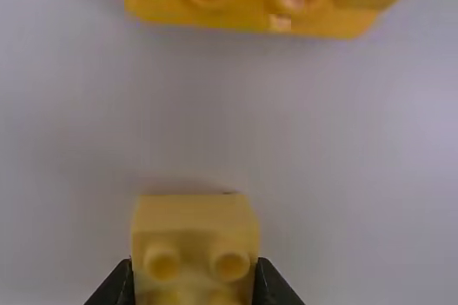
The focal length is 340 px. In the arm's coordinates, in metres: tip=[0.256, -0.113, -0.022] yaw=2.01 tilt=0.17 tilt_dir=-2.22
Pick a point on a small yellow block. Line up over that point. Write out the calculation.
Small yellow block: at (195, 217)
Going straight down, the gripper lands at: (189, 279)
Offset right in the picture: about 0.002 m
Offset up in the picture: about 0.021 m
Picture right, in the arm's axes = (cos(yaw), sin(yaw)) = (cos(2.01), sin(2.01)) = (-0.425, 0.905)
Picture up, in the arm's axes = (-sin(yaw), cos(yaw)) = (-0.905, -0.425)
Move = offset right * picture right + offset up * picture up = 0.002 * (-0.425, 0.905) + 0.021 * (-0.905, -0.425) = (-0.020, -0.007) m
Goal = tip + move = (0.256, -0.113) + (-0.020, -0.007) = (0.236, -0.120) m
Length of the move = sqrt((-0.020)^2 + (-0.007)^2) = 0.021 m
Lined up already (within 0.02 m)? 0.021 >= 0.02, so no
